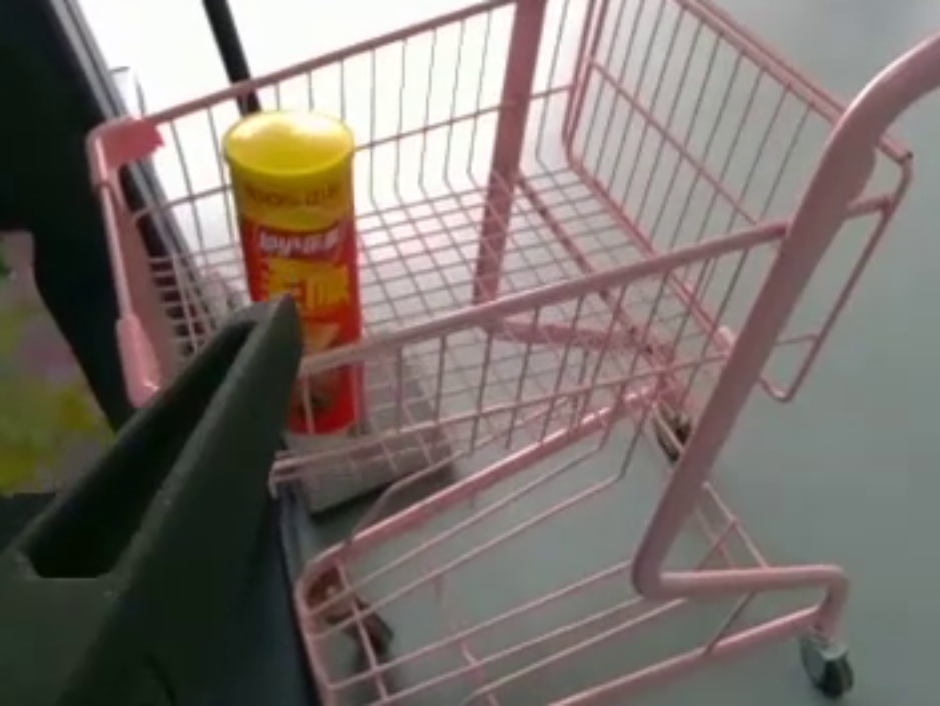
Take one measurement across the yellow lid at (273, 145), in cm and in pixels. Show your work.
Real size ≈ 6.9 cm
Edges: (225, 145), (355, 145)
Apparent size = 355 − 225 = 130 px
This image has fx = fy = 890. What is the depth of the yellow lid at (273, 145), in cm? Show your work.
Depth = focal length × real size / apparent size = 890 × 6.9 / 130 = 47.2 cm
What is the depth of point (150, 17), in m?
2.297
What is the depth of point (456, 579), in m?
1.161
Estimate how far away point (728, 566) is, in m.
1.186
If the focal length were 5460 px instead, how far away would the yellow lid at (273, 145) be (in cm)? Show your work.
Depth = focal length × real size / apparent size = 5460 × 6.9 / 130 = 289.8 cm
